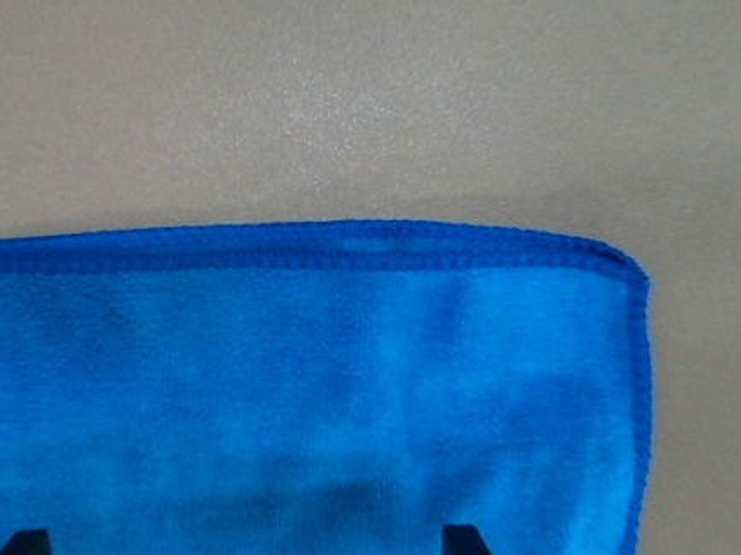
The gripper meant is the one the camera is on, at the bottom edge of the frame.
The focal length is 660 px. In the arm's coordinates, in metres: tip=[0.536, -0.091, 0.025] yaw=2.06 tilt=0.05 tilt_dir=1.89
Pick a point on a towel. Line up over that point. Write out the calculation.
Towel: at (243, 420)
Where the gripper would land: (248, 506)
Error right in the picture ≈ -0.001 m
Error up in the picture ≈ 0.024 m
Picture right, in the arm's axes = (cos(yaw), sin(yaw)) = (cos(2.06), sin(2.06)) = (-0.470, 0.883)
Picture up, in the arm's axes = (-sin(yaw), cos(yaw)) = (-0.883, -0.470)
Move = error right · picture right + error up · picture up = -0.001 · (-0.470, 0.883) + 0.024 · (-0.883, -0.470) = (-0.021, -0.012) m
Target = tip + move = (0.536, -0.091) + (-0.021, -0.012) = (0.515, -0.103) m
Length of the move = √((-0.021)² + (-0.012)²) = 0.024 m
Lined up before the move (within 0.02 m)? 0.024 ≥ 0.02, so no
